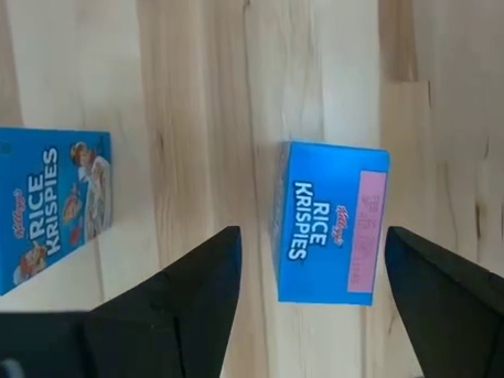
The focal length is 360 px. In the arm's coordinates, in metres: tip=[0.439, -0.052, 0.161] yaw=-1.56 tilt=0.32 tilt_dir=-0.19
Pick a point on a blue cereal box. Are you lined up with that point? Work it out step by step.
Blue cereal box: at (19, 180)
Going straight down, the gripper lands at: (300, 220)
Gap right in the image ≈ -0.125 m
Gap up in the image ≈ 0.017 m
Image right, in the arm's axes = (cos(yaw), sin(yaw)) = (cos(-1.56), sin(-1.56)) = (0.011, -1.000)
Image up, in the arm's axes = (-sin(yaw), cos(yaw)) = (1.000, 0.011)
Move = gap right × image right + gap up × image up = -0.125 × (0.011, -1.000) + 0.017 × (1.000, 0.011) = (0.016, 0.125) m
New position = tip + move = (0.439, -0.052) + (0.016, 0.125) = (0.455, 0.073) m
Length of the move = √(0.016² + 0.125²) = 0.126 m
Lined up (within 0.02 m)? 0.126 ≥ 0.02, so no
